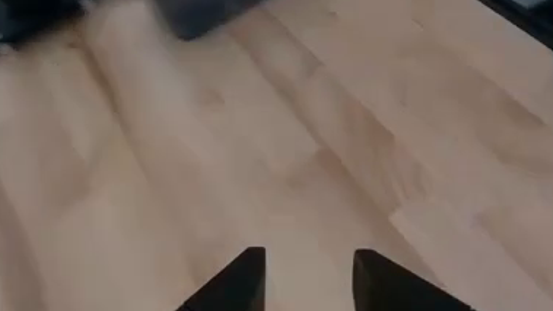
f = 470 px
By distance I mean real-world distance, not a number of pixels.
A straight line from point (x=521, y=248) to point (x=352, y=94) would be 18.1 cm long.
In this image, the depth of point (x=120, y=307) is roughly 33.6 cm.
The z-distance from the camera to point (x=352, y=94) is 40.8 cm.
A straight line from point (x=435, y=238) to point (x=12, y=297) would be 32.4 cm long.
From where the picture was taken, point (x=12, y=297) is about 36.1 cm away.
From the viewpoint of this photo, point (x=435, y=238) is 31.8 cm away.
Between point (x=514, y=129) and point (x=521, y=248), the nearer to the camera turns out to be point (x=521, y=248).
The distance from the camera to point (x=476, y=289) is 29.2 cm.
